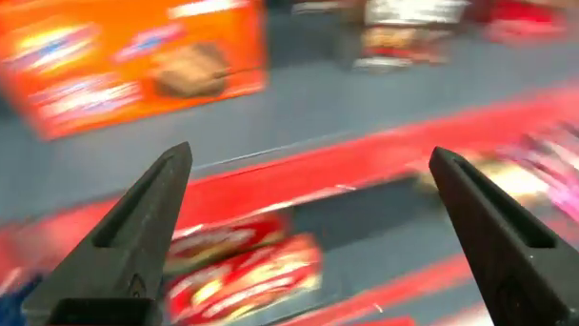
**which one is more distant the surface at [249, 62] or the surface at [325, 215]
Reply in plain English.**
Depth comparison of the surface at [249, 62] and the surface at [325, 215]: the farther is the surface at [325, 215].

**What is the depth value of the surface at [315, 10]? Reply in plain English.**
Along the camera's viewing axis, the surface at [315, 10] is 45.9 centimeters out.

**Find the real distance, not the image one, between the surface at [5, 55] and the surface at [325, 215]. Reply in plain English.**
From the surface at [5, 55] to the surface at [325, 215] it is 59.6 centimeters.

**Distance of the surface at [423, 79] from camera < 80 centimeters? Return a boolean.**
true

